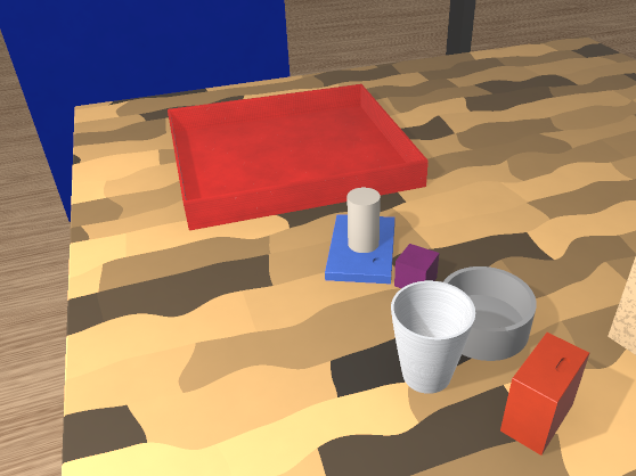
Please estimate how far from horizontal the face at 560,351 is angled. 0°
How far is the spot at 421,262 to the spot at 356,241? 9 cm
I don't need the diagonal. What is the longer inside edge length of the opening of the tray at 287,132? 32 cm
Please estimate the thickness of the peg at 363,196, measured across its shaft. 4 cm
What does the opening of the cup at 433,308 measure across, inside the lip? 7 cm
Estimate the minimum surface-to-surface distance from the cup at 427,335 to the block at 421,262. 8 cm
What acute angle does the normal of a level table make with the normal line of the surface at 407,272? 89°
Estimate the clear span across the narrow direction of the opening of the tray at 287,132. 27 cm
